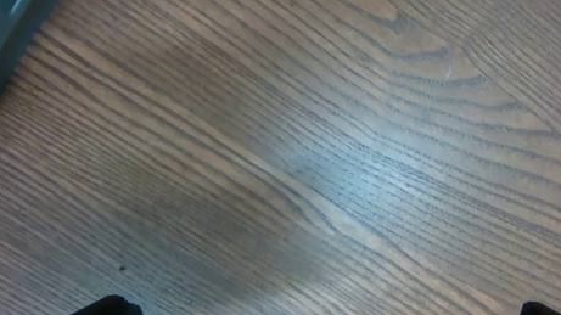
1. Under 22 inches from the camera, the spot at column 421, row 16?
Yes
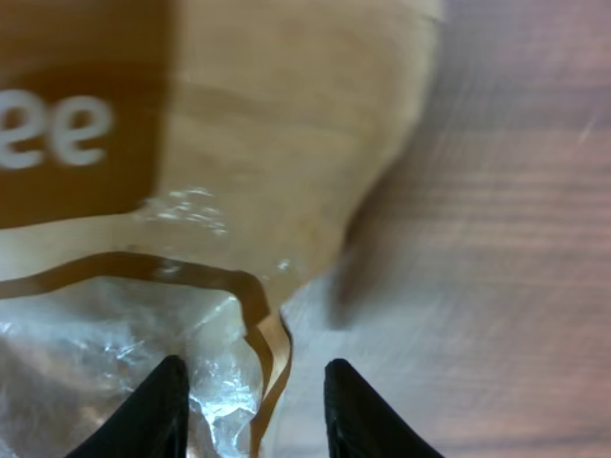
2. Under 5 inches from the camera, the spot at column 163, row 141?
Yes
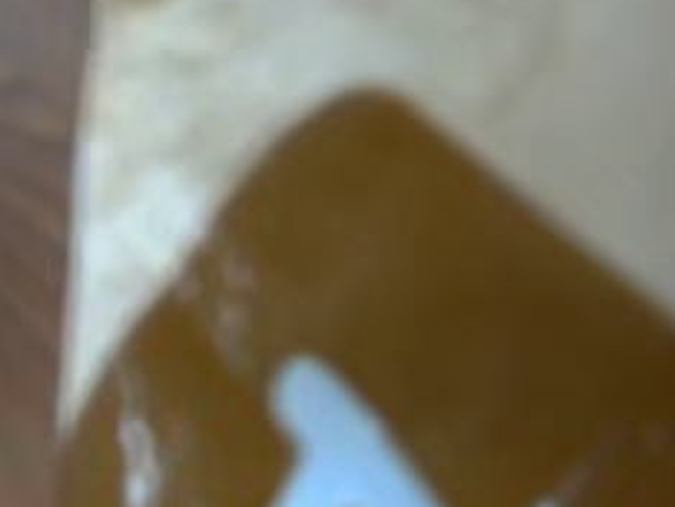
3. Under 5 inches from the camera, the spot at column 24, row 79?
No
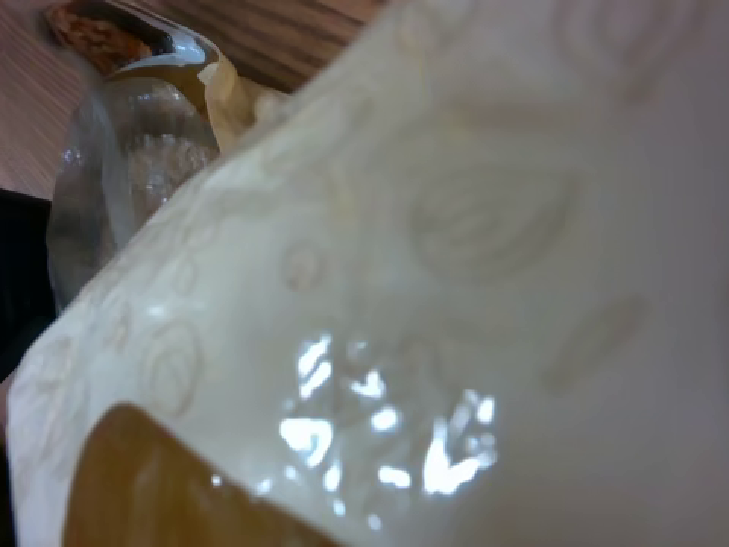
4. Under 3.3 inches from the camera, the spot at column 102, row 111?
No
